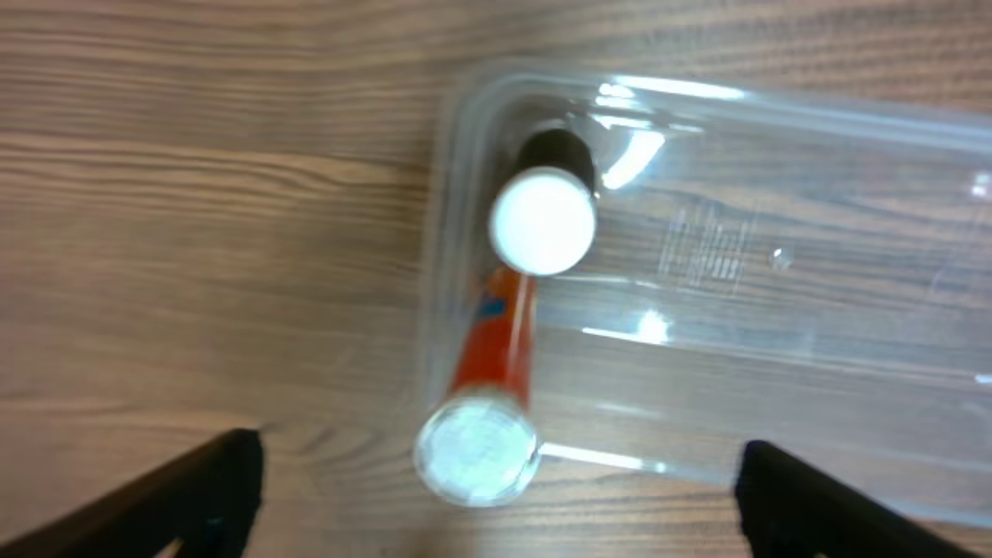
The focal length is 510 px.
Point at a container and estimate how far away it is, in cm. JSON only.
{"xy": [766, 312], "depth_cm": 26.3}
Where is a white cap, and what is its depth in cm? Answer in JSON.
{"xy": [543, 217], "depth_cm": 14.3}
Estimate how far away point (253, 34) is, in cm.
24.2
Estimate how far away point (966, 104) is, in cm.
22.7
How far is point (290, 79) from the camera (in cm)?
24.7
